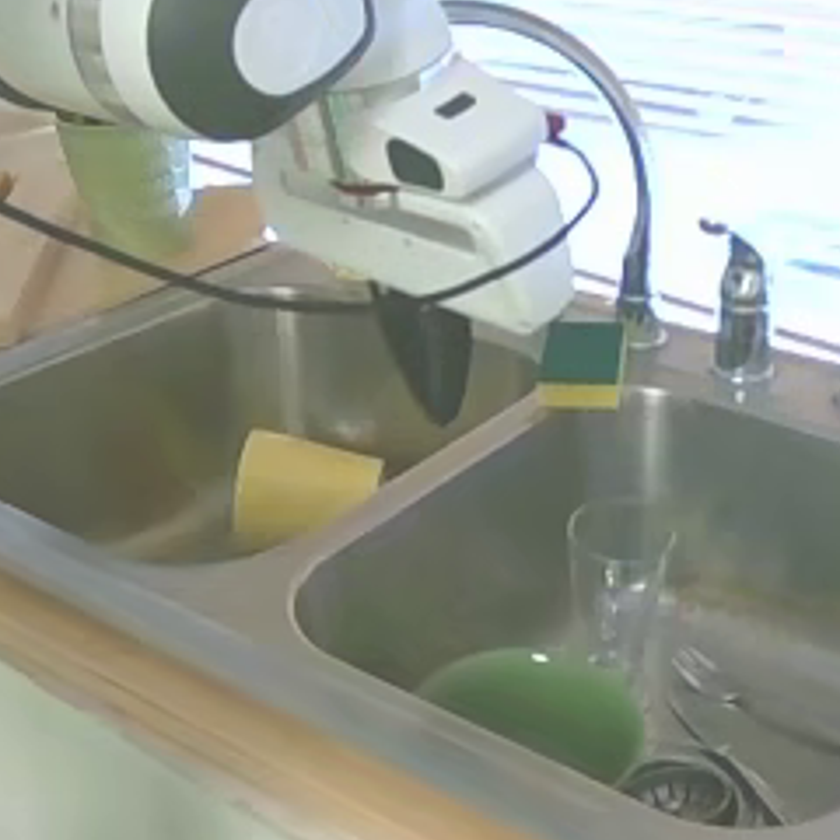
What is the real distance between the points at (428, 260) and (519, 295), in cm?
6.1
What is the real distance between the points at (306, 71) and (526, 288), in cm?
14.7
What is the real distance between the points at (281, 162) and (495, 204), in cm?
15.1
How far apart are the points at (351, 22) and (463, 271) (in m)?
0.14
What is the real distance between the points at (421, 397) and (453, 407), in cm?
2.4
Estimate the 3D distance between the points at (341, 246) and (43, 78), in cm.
18.6
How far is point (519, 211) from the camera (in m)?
0.62
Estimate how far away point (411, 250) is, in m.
0.67
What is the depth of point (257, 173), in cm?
72.8
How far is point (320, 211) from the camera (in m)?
0.71
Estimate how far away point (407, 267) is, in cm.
68.2
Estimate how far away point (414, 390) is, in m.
0.75
